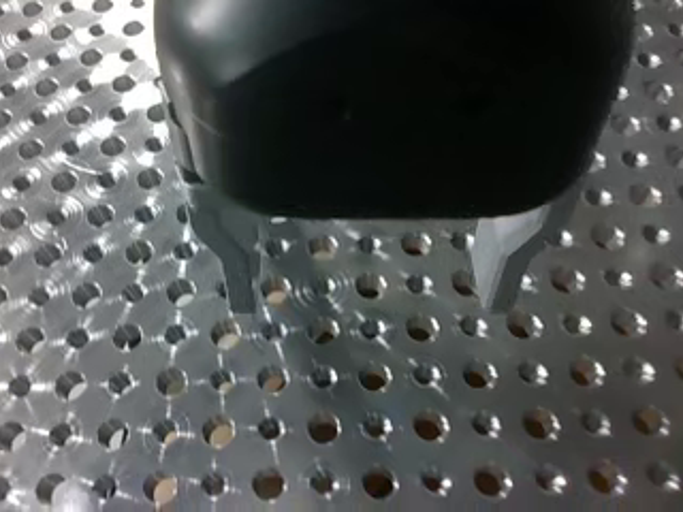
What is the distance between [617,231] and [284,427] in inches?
4.54

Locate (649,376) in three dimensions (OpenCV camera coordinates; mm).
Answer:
(83, 33, 178)

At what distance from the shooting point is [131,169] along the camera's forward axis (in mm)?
216

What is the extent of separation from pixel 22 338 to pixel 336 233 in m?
0.098

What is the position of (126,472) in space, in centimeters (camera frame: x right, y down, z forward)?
(-5.7, 5.7, 16.9)

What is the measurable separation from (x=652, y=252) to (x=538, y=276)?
34 mm

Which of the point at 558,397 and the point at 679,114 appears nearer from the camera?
the point at 558,397

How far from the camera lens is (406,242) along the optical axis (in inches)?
7.96

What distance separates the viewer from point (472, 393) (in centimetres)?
17.7

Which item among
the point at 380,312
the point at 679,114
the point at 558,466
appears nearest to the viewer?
the point at 558,466

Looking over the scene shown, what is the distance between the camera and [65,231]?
0.205m

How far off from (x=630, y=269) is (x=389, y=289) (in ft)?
0.231

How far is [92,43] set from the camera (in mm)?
246

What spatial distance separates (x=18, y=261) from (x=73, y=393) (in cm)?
5.0

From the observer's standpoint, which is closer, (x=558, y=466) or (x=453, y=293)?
(x=558, y=466)

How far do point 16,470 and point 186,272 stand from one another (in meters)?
0.071

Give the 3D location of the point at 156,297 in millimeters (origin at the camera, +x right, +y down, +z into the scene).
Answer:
(-56, 13, 193)

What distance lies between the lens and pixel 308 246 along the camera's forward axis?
0.657 feet

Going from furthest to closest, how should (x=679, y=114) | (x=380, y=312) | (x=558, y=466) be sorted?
(x=679, y=114), (x=380, y=312), (x=558, y=466)

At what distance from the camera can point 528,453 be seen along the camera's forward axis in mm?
169

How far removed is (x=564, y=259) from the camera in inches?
7.70

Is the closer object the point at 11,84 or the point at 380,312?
the point at 380,312

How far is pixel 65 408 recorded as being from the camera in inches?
6.99
